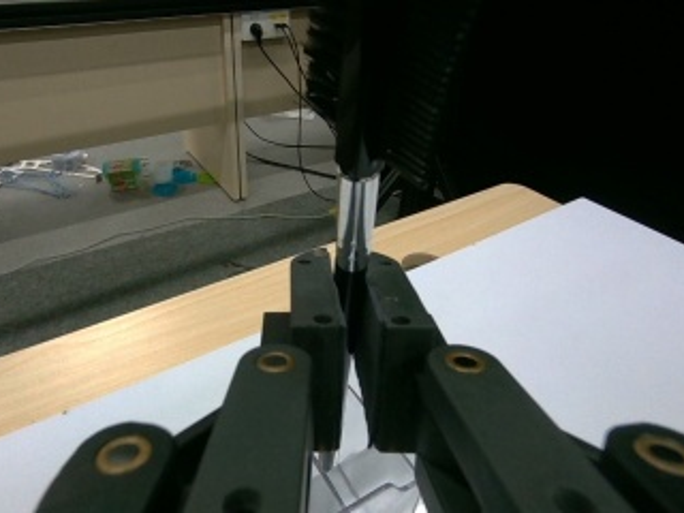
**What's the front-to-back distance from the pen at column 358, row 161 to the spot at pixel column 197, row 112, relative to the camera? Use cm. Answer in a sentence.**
Depth-wise, the spot at pixel column 197, row 112 exceeds the pen at column 358, row 161 by 141.9 cm.

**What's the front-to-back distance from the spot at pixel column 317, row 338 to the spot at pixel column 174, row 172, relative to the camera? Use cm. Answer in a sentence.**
Depth-wise, the spot at pixel column 174, row 172 exceeds the spot at pixel column 317, row 338 by 178.4 cm.

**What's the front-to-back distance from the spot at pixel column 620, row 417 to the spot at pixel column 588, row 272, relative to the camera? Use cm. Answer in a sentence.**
Depth-wise, the spot at pixel column 588, row 272 exceeds the spot at pixel column 620, row 417 by 13.3 cm.

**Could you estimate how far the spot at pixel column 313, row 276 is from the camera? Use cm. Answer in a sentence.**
From the viewpoint of this photo, the spot at pixel column 313, row 276 is 10.2 cm away.

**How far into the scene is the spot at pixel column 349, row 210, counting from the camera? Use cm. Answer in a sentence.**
Measured from the camera, the spot at pixel column 349, row 210 is 9.3 cm away.

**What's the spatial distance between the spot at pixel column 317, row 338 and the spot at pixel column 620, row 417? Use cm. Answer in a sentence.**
From the spot at pixel column 317, row 338 to the spot at pixel column 620, row 417 it is 34.0 cm.

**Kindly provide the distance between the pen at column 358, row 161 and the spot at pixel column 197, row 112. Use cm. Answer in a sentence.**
The spot at pixel column 197, row 112 lies at a distance from the pen at column 358, row 161 of about 157.1 cm.

